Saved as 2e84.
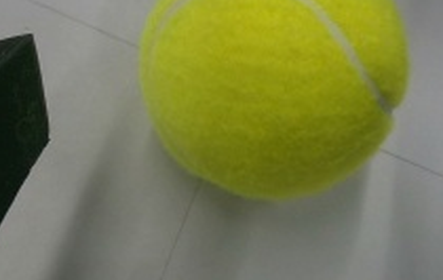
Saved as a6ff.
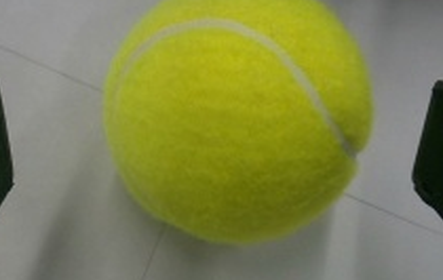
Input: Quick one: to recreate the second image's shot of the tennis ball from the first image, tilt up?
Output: Yes
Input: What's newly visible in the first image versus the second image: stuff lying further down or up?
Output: Down
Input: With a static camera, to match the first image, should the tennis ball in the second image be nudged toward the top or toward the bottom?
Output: Toward the top
